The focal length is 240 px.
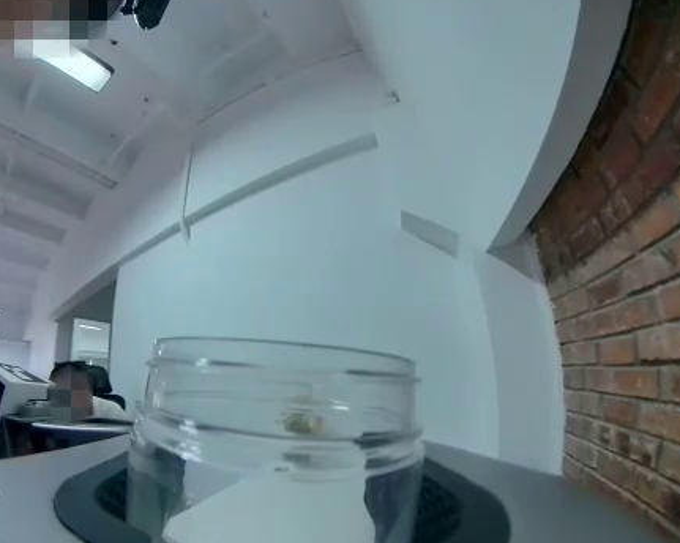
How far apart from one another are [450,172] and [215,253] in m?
1.215

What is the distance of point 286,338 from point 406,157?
2.887ft

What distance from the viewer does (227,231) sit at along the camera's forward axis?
4.225ft

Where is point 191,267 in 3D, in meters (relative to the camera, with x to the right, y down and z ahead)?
(-0.914, -0.048, 1.297)

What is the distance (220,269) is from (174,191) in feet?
3.068

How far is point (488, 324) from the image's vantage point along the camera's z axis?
659 millimetres

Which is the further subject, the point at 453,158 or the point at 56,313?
the point at 56,313

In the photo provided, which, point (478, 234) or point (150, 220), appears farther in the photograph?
point (150, 220)

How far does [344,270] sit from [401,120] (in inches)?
27.19

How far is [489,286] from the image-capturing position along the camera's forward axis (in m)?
0.690

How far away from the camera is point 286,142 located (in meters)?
1.301

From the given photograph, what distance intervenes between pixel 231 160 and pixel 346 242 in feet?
3.348

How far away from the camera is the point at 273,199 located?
4.117 feet

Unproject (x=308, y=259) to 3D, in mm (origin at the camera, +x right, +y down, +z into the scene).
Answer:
(-140, -55, 1074)

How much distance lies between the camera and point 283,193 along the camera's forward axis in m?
1.250

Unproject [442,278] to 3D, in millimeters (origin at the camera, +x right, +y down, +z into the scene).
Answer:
(380, 20, 892)

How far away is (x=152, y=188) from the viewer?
172.1 cm

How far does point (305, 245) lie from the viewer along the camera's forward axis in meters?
1.103

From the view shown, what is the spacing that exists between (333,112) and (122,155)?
102.91 inches

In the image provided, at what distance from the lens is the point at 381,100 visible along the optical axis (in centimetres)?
119.6

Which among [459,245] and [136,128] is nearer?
[459,245]

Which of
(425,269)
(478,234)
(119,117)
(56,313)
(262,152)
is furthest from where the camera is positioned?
(56,313)

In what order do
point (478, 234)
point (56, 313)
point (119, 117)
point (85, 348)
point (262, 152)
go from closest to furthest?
point (478, 234)
point (262, 152)
point (119, 117)
point (56, 313)
point (85, 348)
